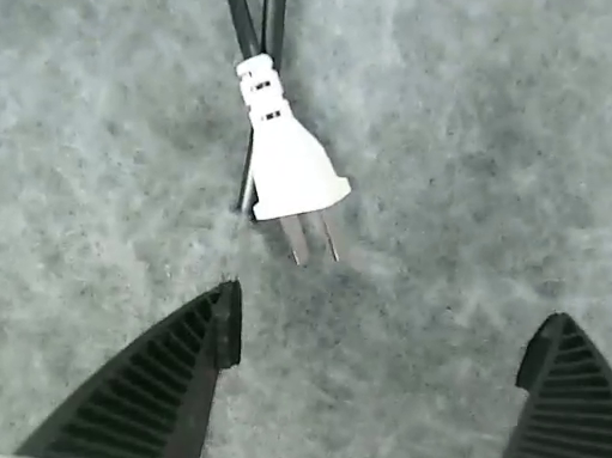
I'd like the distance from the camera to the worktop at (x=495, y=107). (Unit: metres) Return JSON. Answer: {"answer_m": 0.151}
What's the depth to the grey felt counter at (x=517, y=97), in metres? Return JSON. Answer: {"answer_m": 0.152}
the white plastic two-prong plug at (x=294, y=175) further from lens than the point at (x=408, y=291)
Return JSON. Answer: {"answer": false}
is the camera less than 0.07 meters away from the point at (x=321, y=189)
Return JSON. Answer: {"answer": false}
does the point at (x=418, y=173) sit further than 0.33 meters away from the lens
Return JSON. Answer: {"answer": false}
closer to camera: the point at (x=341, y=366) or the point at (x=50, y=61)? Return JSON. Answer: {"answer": "point at (x=50, y=61)"}
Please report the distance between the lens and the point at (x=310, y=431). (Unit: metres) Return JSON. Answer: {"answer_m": 0.151}
